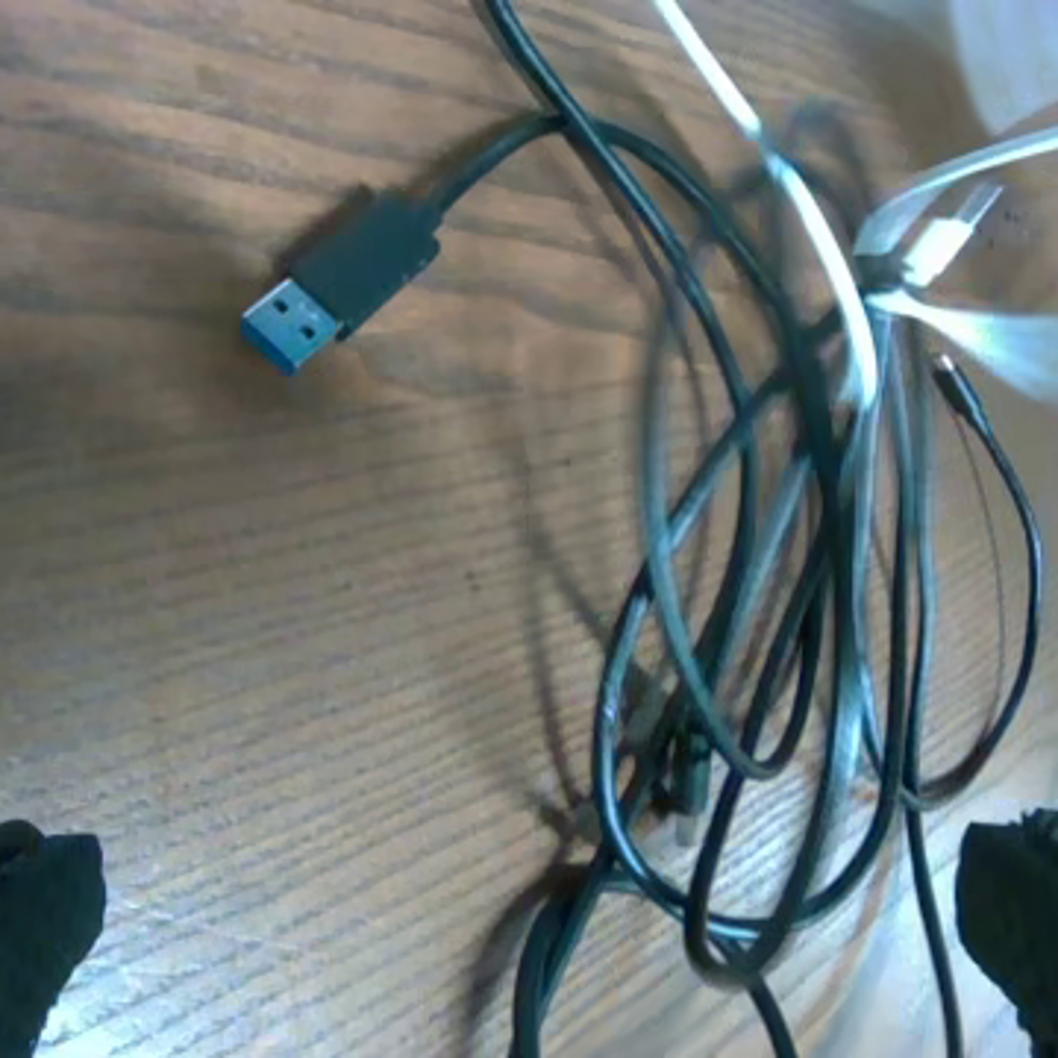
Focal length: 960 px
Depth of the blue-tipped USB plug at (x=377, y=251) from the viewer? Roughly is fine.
0.17 meters
